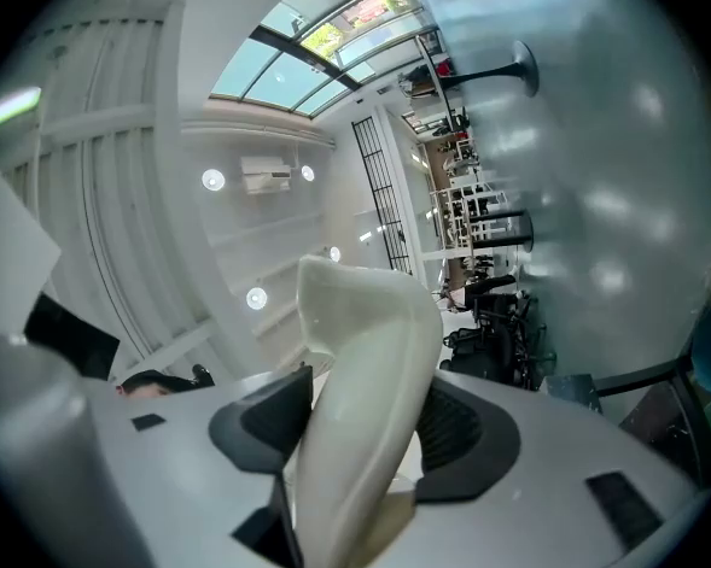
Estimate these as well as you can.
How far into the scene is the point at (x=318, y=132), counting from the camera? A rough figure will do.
5.0 m
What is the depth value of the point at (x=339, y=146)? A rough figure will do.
5.8 m
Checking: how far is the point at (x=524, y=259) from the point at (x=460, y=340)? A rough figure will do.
1.5 m
